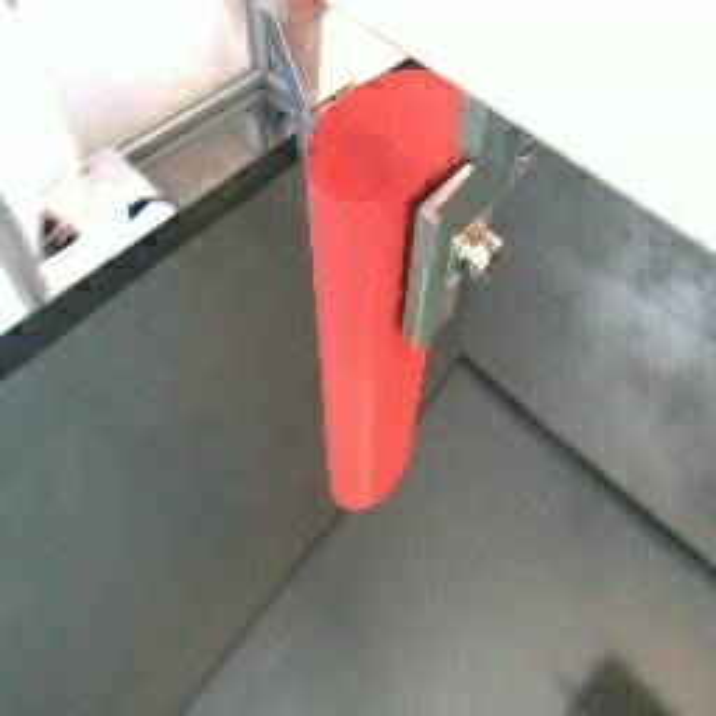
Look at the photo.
What's the distance to pixel x=65, y=345 from the camera position in cm? Format: JSON
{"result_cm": 27.3}
Is pixel x=580, y=577 in excess of 20 centimeters from the lens? Format: JSON
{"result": true}
Is pixel x=51, y=110 further away from the camera than pixel x=384, y=216? Format: JSON
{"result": true}
distance camera pixel x=661, y=532
Report lengths in cm. Format: JSON
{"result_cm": 38.2}
